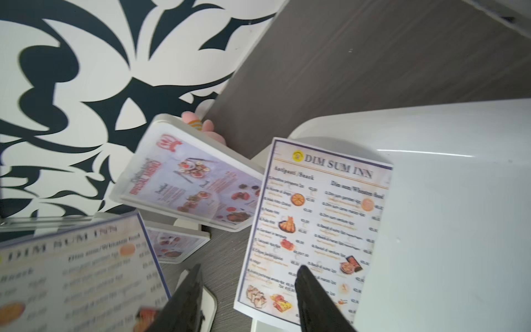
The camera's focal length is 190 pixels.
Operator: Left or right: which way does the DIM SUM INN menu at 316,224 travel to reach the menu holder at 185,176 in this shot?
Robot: left
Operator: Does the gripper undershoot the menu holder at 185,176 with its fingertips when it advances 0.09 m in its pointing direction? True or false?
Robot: true
